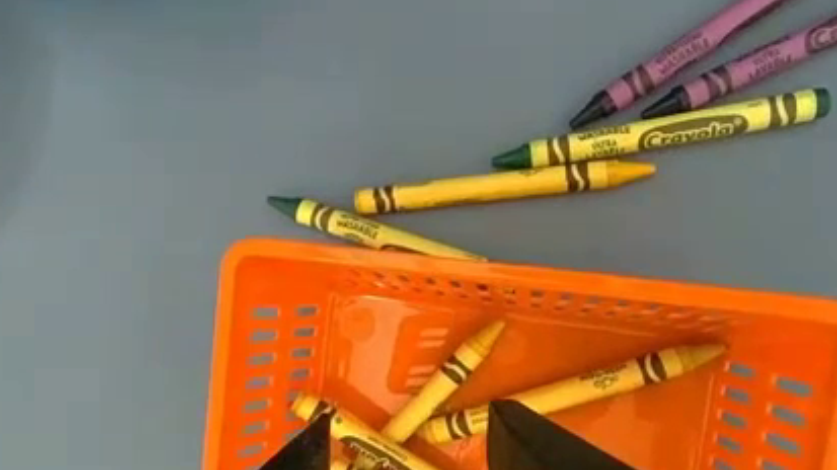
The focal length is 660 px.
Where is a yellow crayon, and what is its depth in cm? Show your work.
Position in the image: (459, 365)
Endpoints: (392, 438), (501, 321)
Size in the image = sqrt((501 - 392)**2 + (438 - 321)**2) = 160 px
Real size ~ 5.2 cm
Distance = focal length * real size / size in the image = 660 * 5.2 / 160 = 21.4 cm
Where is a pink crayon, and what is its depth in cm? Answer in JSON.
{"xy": [783, 51], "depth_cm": 18.2}
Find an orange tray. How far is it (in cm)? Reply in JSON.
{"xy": [341, 323], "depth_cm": 23.0}
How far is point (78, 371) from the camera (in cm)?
26.5
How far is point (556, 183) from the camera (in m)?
0.202
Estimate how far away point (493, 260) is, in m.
0.215
